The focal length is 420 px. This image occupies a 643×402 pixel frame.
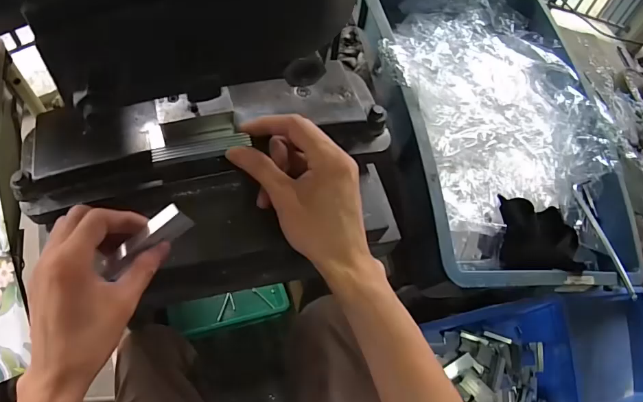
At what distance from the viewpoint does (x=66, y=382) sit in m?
0.208

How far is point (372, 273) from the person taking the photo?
31.6 cm

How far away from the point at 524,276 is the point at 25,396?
52.9 cm

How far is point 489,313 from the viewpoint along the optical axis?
907 mm

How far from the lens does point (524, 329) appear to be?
943 millimetres

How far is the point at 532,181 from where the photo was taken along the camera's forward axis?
546 mm

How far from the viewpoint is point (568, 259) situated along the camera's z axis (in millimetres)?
530

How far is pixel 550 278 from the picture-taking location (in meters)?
0.486

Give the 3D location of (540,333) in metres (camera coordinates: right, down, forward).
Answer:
(0.565, 0.281, 0.919)

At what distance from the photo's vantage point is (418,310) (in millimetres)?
987

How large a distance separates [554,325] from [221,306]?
2.764 feet

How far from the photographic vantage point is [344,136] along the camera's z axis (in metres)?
0.390

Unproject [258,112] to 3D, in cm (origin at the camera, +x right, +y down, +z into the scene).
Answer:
(-5.0, -7.7, 35.5)

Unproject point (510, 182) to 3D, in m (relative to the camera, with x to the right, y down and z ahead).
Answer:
(0.264, -0.038, 0.548)
